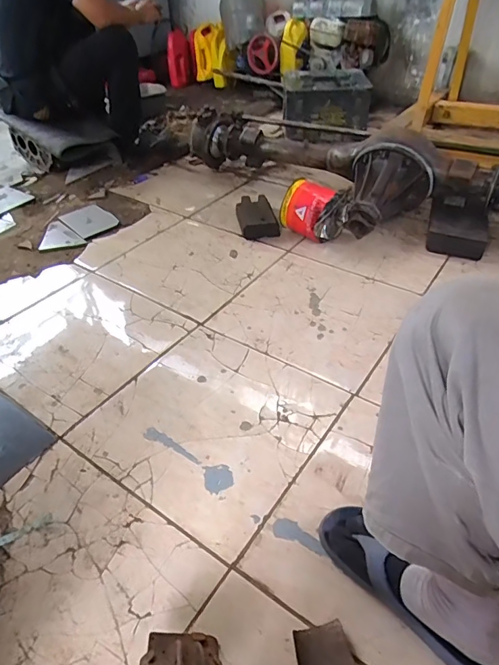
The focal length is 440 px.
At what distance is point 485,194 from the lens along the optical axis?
4.211 ft

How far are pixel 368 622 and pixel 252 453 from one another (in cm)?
30.7

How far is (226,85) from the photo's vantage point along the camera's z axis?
2.40 metres

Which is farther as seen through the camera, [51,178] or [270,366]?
[51,178]

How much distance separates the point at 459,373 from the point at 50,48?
1791 mm

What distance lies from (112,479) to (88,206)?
1.09 meters

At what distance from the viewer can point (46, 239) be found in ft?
4.47

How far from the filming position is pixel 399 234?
4.518 feet

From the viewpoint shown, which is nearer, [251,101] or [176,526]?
[176,526]

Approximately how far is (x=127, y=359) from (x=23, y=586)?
18.38 inches

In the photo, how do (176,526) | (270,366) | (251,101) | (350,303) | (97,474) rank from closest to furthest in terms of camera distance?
(176,526) → (97,474) → (270,366) → (350,303) → (251,101)

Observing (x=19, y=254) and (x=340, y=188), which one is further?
(x=340, y=188)

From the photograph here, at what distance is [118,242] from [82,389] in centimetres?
58.1

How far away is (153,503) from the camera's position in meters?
0.73

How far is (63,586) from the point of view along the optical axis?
25.08 inches

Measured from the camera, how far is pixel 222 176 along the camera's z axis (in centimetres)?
176.6

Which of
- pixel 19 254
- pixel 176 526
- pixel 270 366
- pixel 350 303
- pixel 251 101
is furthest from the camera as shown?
pixel 251 101

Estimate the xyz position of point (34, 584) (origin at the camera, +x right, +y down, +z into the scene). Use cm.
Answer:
(-31.3, 36.6, 64.2)

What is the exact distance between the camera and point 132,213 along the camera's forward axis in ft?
4.85

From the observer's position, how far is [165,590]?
62.4 centimetres

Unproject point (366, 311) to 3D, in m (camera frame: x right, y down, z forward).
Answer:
(0.290, -0.053, 1.098)

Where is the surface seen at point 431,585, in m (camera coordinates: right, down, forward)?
(0.209, 0.291, 0.507)

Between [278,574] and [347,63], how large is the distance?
7.229ft
